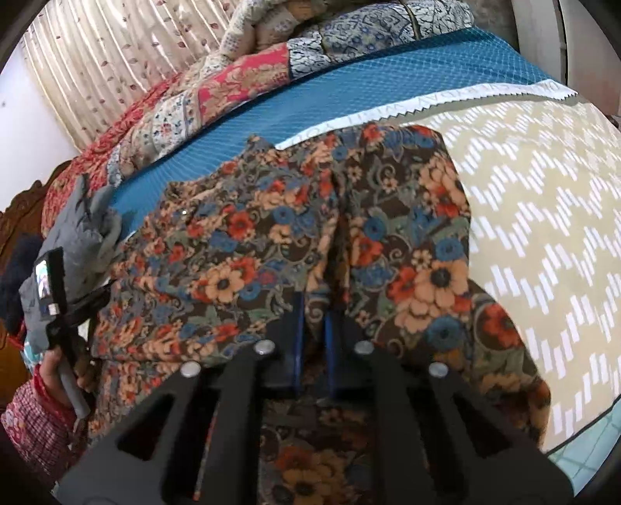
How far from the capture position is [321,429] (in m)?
0.09

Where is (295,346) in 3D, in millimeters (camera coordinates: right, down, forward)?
(-7, 36, 82)

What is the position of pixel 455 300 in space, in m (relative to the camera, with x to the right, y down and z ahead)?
(0.058, 0.022, 0.084)

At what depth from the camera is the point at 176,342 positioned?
129 mm

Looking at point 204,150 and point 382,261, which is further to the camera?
point 204,150

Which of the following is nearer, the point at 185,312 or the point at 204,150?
the point at 185,312

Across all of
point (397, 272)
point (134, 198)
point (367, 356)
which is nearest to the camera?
point (367, 356)

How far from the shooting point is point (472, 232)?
0.12 meters

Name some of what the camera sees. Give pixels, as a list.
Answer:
- beige zigzag cover (536, 218)

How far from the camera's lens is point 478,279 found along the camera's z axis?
0.10 meters

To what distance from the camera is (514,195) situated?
0.11m

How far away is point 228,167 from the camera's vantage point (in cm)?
28.5

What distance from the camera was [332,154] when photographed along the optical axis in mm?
187

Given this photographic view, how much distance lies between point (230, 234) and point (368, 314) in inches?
4.58

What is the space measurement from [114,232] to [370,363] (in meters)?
0.57

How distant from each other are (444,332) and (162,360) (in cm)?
16.9

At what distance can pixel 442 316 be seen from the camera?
0.08m

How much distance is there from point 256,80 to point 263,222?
454 millimetres
